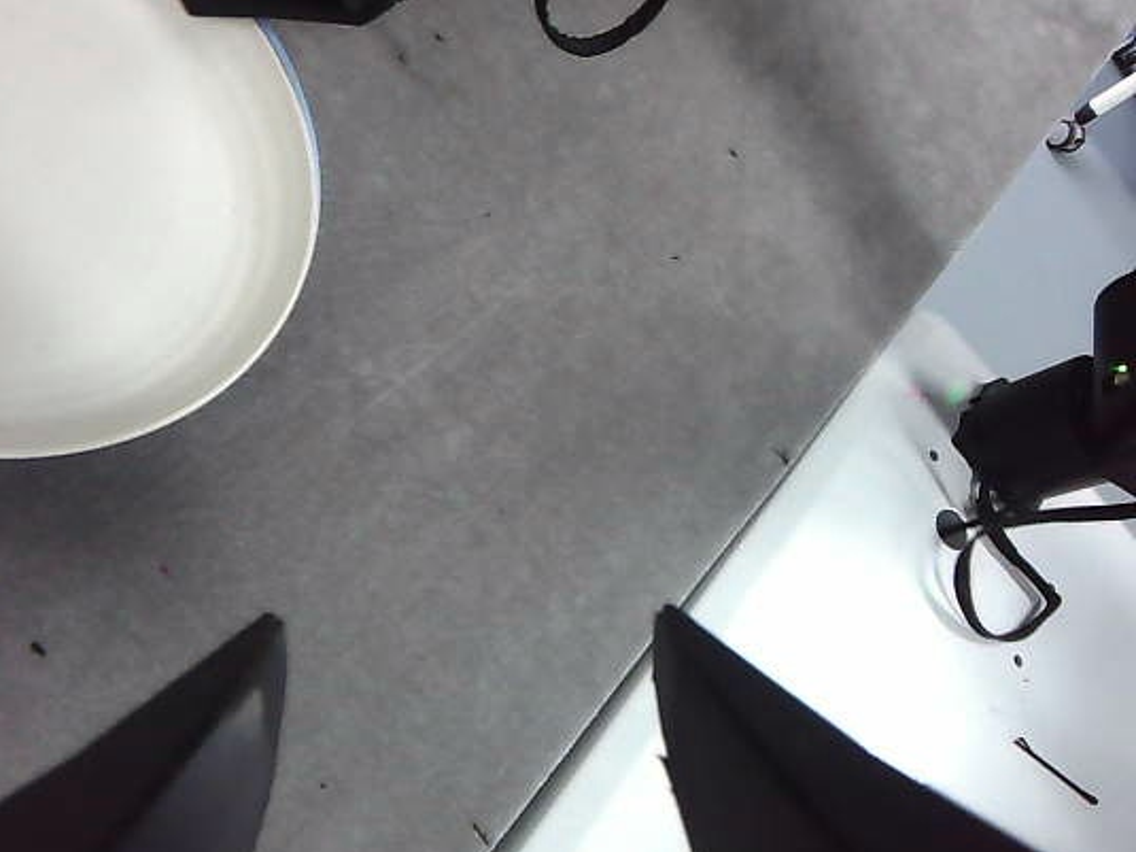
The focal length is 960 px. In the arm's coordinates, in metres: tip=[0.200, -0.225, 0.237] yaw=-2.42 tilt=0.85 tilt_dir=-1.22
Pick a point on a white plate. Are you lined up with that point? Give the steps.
White plate: at (13, 175)
Spot straight below the gripper: (216, 758)
Gap right in the image: about -0.087 m
Gap up in the image: about 0.172 m
Image right, in the arm's axes = (cos(yaw), sin(yaw)) = (cos(-2.42), sin(-2.42)) = (-0.751, -0.661)
Image up, in the arm's axes = (-sin(yaw), cos(yaw)) = (0.661, -0.751)
Move = gap right * image right + gap up * image up = -0.087 * (-0.751, -0.661) + 0.172 * (0.661, -0.751) = (0.179, -0.072) m
Target = tip + move = (0.200, -0.225) + (0.179, -0.072) = (0.379, -0.297) m
Length of the move = sqrt(0.179^2 + (-0.072)^2) = 0.193 m
Lined up (within 0.02 m)? 0.193 >= 0.02, so no
